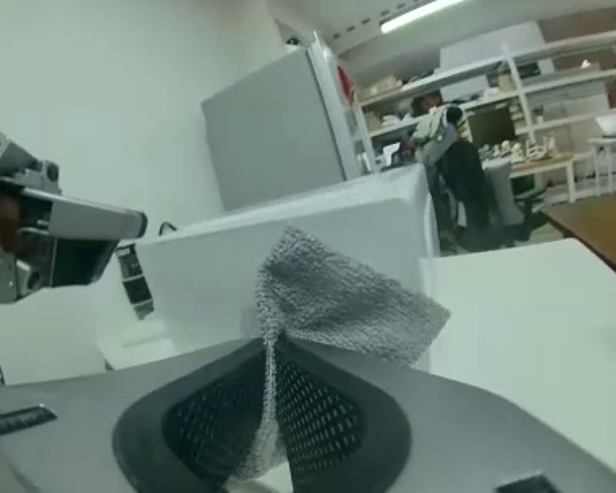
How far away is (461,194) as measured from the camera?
1.688 meters

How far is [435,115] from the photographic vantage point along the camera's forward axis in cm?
149.8

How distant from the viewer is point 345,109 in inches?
34.95

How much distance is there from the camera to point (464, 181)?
5.293 feet

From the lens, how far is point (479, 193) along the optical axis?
160.1 centimetres

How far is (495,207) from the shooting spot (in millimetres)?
1606
